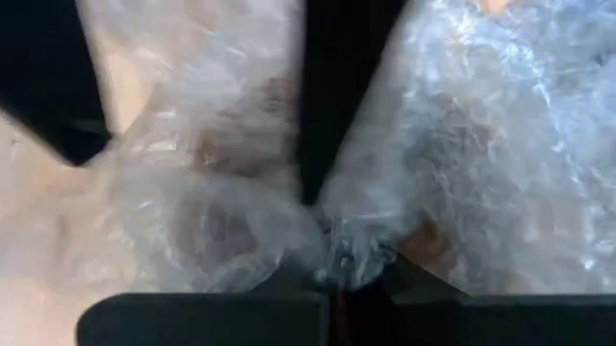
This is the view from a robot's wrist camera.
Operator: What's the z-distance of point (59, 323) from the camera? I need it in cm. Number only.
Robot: 16.6
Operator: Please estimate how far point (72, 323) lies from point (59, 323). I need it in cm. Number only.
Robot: 0.7
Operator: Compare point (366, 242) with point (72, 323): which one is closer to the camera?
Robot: point (366, 242)
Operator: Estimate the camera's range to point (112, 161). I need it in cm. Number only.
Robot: 18.3
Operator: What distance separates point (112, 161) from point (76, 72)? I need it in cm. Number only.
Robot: 13.6
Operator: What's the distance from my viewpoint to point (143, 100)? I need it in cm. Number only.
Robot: 19.1
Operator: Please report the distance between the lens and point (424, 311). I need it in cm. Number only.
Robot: 4.4
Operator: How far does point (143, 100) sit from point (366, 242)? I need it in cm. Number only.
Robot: 17.3
